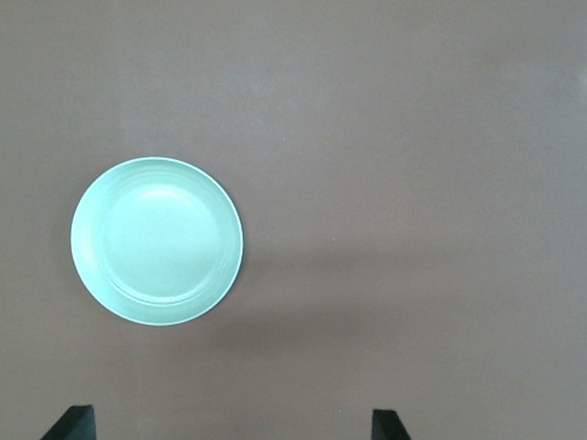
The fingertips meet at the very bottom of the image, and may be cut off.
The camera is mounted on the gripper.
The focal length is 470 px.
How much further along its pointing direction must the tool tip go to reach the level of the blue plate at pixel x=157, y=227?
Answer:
40.8 centimeters
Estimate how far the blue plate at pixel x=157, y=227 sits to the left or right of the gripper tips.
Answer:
left by 11.9 centimeters
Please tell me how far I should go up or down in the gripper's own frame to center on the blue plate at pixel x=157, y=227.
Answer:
up by 3.8 centimeters
